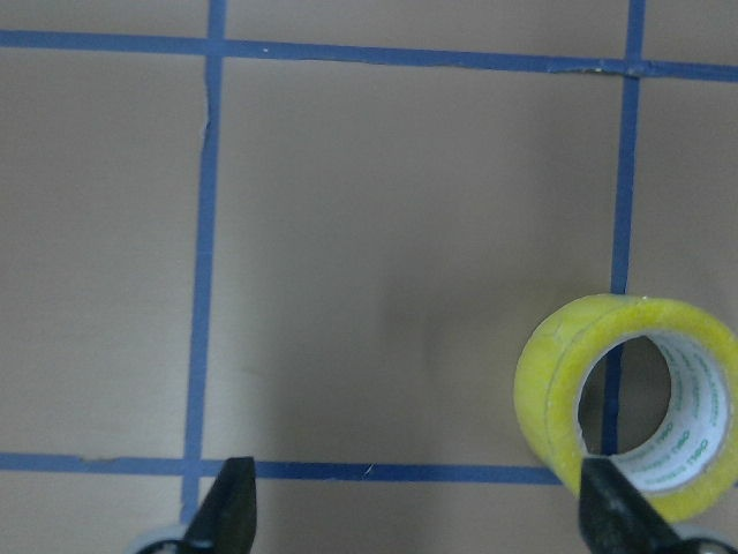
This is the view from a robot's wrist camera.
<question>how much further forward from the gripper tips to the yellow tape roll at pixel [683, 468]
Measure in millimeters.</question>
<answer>About 118 millimeters, forward only.</answer>
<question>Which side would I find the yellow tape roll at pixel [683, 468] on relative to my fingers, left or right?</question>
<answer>Right!</answer>
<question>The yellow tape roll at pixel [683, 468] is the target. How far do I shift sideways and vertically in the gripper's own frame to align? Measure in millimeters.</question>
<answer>It's 152 millimeters to the right and 56 millimeters down in the gripper's frame.</answer>
